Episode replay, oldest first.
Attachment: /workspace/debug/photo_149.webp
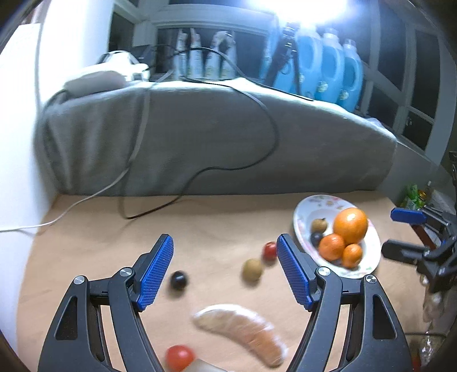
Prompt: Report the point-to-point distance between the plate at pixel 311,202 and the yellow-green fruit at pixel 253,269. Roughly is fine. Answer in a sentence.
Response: The 3D distance between the plate at pixel 311,202 and the yellow-green fruit at pixel 253,269 comes to 17 centimeters.

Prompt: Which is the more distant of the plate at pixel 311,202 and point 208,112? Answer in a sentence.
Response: Of the plate at pixel 311,202 and point 208,112, the camera is farther from the plate at pixel 311,202.

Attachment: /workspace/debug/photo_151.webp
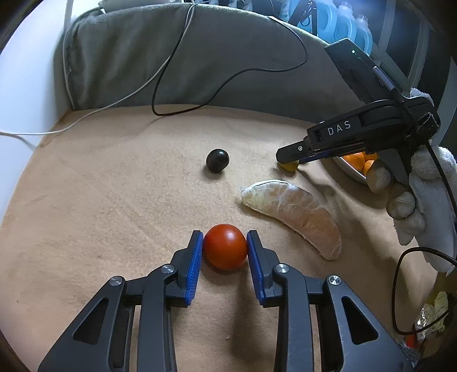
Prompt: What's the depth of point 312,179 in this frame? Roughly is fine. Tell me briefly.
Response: In camera coordinates, point 312,179 has a depth of 20 centimeters.

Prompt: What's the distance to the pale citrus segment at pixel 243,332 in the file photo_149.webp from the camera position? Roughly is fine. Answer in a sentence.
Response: The pale citrus segment at pixel 243,332 in the file photo_149.webp appears at a camera distance of 14 centimeters.

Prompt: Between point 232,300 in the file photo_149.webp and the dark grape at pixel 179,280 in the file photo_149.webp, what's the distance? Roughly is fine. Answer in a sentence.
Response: distance from point 232,300 in the file photo_149.webp to the dark grape at pixel 179,280 in the file photo_149.webp is roughly 7 centimeters

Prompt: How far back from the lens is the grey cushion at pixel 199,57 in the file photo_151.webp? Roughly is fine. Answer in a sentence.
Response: The camera sees the grey cushion at pixel 199,57 in the file photo_151.webp at a depth of 22 centimeters.

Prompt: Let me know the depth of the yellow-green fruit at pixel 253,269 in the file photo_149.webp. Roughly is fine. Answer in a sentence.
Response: The distance from the camera to the yellow-green fruit at pixel 253,269 in the file photo_149.webp is 19 centimeters.

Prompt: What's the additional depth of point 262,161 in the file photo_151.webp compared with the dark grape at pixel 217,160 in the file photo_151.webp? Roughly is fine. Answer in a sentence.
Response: The extra depth of point 262,161 in the file photo_151.webp over the dark grape at pixel 217,160 in the file photo_151.webp is 4 centimeters.

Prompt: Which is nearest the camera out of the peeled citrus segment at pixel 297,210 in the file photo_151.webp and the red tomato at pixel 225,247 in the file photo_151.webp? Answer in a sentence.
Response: Between the peeled citrus segment at pixel 297,210 in the file photo_151.webp and the red tomato at pixel 225,247 in the file photo_151.webp, the lens is nearest to the red tomato.

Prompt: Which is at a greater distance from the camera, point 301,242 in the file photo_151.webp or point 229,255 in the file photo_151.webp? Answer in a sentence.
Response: Between point 301,242 in the file photo_151.webp and point 229,255 in the file photo_151.webp, the more distant from the lens is point 301,242 in the file photo_151.webp.

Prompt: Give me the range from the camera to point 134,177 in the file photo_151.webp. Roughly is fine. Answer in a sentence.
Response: Measured from the camera, point 134,177 in the file photo_151.webp is 16 centimeters away.

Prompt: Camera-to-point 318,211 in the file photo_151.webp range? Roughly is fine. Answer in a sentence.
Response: Looking through the camera, point 318,211 in the file photo_151.webp is about 14 centimeters away.

